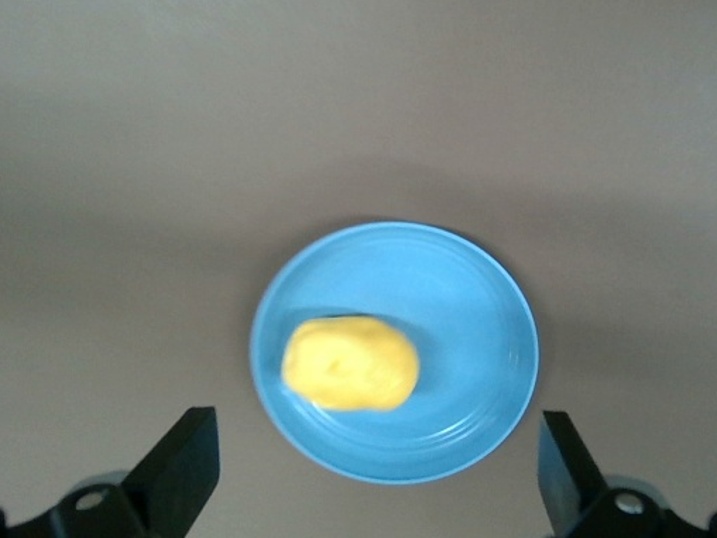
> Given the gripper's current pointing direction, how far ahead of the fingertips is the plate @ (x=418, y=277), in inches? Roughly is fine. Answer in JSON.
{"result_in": 9}
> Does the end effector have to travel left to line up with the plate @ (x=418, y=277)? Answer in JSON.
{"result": false}
